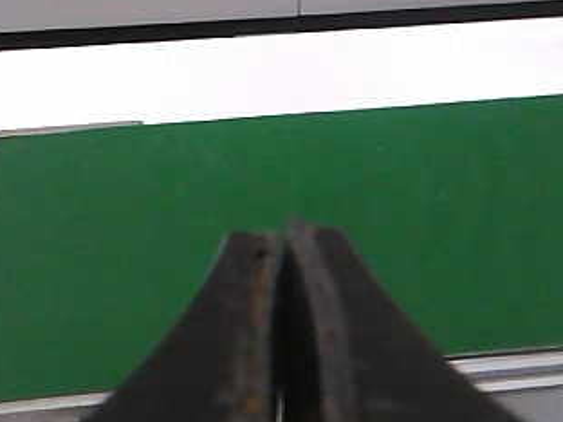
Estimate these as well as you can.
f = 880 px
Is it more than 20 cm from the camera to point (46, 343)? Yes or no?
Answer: yes
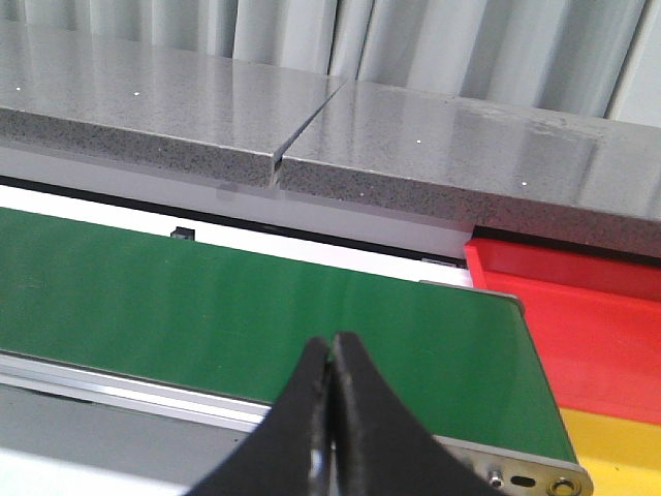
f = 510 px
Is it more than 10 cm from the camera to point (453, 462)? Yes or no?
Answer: no
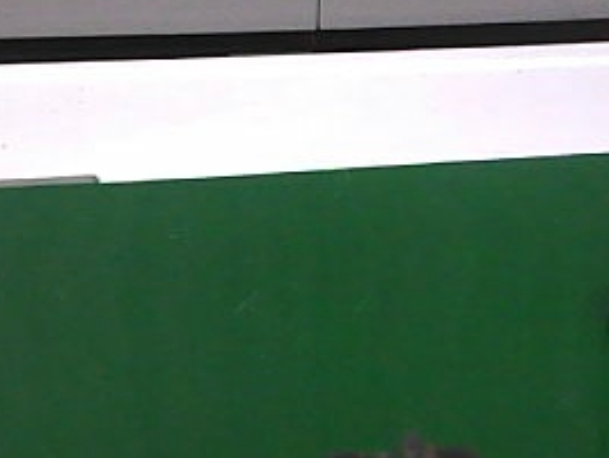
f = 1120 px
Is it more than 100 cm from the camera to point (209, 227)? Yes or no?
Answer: no
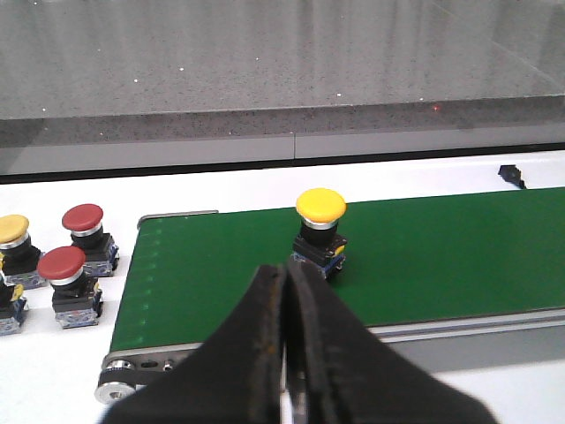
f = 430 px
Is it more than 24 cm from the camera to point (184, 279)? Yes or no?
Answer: yes
